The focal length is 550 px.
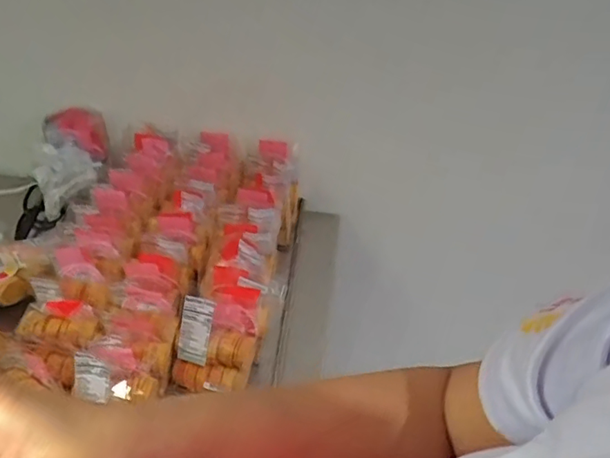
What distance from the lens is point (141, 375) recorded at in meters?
0.570

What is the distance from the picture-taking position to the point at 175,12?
2.380 ft

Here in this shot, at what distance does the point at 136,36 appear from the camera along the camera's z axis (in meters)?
0.803

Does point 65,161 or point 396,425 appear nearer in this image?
point 396,425

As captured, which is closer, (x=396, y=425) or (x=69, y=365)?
(x=396, y=425)

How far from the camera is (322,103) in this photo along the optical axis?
71.1 cm

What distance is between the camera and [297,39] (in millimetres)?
616

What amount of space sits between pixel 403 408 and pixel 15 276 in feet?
1.890

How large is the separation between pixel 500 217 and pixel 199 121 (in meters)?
0.493

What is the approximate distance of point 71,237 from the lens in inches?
27.39

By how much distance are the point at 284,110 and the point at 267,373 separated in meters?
0.363

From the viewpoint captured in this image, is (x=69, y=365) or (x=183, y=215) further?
(x=183, y=215)

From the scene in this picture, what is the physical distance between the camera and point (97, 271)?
667 mm

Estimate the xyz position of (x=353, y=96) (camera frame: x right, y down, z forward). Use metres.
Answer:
(0.054, -0.155, 0.656)

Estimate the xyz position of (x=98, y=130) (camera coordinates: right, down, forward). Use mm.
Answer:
(-317, -150, 818)

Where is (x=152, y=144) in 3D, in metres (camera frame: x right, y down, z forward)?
(-0.238, -0.131, 0.835)

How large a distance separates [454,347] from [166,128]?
2.163 ft

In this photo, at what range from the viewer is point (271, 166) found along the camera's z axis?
80.2cm

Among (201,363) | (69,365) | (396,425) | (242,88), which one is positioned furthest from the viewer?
(242,88)

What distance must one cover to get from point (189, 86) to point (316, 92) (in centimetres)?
24.6

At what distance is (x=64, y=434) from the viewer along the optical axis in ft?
0.775

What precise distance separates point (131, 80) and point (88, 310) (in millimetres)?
428

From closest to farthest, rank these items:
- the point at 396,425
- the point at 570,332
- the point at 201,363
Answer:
the point at 570,332 < the point at 396,425 < the point at 201,363
